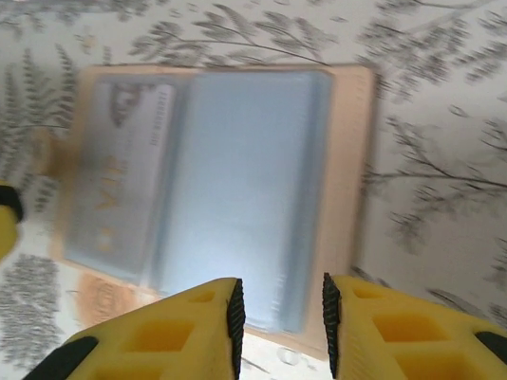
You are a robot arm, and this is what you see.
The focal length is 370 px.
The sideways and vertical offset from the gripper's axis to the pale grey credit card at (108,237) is 8 centimetres left and 4 centimetres down.
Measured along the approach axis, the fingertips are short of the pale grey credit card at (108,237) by 7 centimetres.
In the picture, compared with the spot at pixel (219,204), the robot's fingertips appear lower.
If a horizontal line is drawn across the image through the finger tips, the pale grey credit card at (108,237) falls above it.
